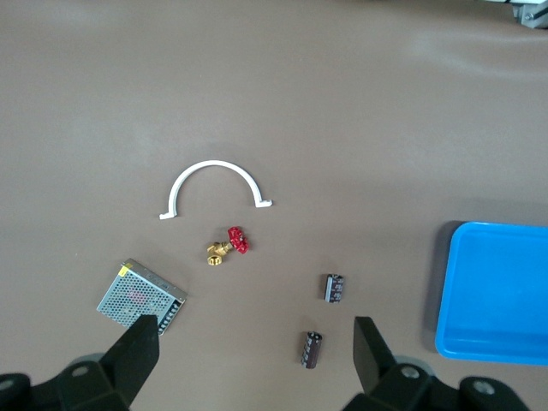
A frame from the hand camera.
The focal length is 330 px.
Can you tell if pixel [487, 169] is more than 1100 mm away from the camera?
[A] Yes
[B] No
[B] No
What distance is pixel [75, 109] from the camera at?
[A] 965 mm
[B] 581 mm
[B] 581 mm
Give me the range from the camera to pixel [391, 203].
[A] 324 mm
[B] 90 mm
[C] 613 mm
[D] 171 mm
[C] 613 mm
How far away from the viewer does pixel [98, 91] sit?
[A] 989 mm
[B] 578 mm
[B] 578 mm
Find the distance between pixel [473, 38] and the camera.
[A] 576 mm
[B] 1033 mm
[A] 576 mm
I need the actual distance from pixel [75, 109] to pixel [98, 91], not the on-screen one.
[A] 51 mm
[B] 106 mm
[A] 51 mm
